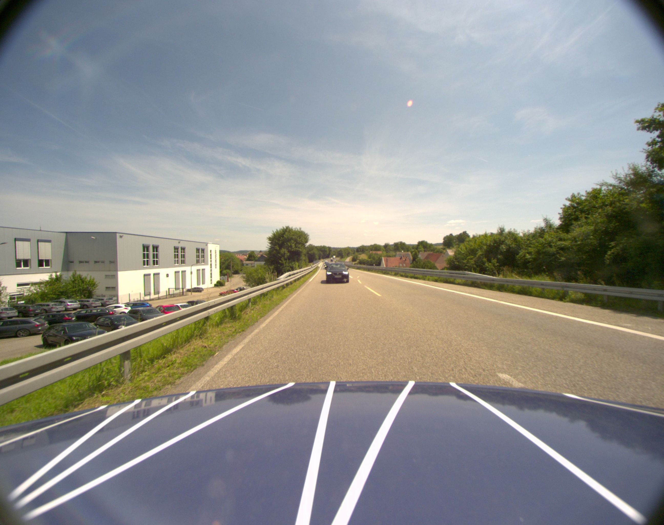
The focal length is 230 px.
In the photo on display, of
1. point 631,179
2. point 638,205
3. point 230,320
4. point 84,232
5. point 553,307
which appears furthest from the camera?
point 84,232

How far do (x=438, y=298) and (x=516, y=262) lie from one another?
62.4 ft

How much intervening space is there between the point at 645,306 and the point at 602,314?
3.49ft

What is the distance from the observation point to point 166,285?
61375 mm

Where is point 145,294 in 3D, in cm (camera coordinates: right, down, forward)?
(-4388, 675, 5446)

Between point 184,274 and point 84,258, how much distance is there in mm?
22908

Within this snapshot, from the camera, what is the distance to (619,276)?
35.1ft

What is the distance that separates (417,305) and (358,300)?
2491mm

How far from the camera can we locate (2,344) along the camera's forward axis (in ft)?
54.8

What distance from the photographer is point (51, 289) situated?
35.4 m

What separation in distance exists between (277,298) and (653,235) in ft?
52.9

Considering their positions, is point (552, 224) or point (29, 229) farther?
point (29, 229)

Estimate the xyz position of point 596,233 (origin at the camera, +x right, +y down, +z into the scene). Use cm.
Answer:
(1307, -155, 1159)

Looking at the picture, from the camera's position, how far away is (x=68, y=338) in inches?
565

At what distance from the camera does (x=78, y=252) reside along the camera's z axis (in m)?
47.4

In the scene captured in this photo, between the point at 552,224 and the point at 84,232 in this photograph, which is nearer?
the point at 552,224

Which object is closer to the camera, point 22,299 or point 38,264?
point 22,299

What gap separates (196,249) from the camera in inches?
2973

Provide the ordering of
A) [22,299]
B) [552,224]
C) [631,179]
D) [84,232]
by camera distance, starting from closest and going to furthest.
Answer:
[631,179], [552,224], [22,299], [84,232]

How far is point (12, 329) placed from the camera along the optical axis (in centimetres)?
1814

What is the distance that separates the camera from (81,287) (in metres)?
39.7

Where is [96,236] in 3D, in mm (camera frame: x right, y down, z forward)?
(-48176, -5704, 47403)

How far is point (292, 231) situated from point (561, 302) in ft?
140
